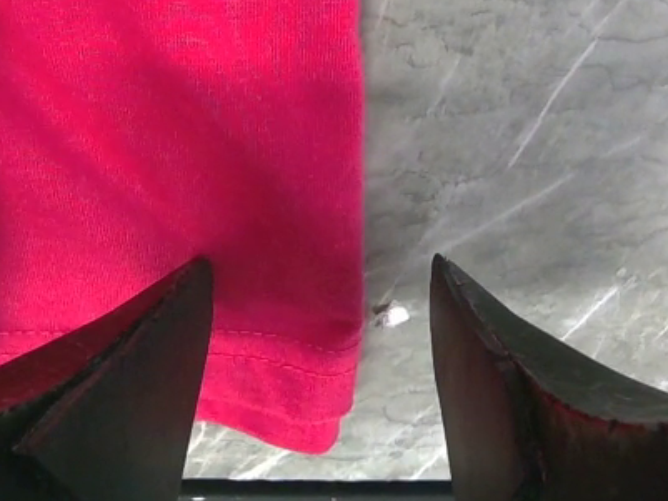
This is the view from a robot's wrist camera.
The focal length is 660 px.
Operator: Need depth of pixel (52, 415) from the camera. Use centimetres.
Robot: 7 centimetres
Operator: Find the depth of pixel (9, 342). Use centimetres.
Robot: 16 centimetres
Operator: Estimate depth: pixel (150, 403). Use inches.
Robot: 4 inches
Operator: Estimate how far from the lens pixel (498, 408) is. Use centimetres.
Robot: 8 centimetres
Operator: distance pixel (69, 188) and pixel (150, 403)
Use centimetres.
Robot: 5 centimetres
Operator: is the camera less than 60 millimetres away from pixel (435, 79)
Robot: No
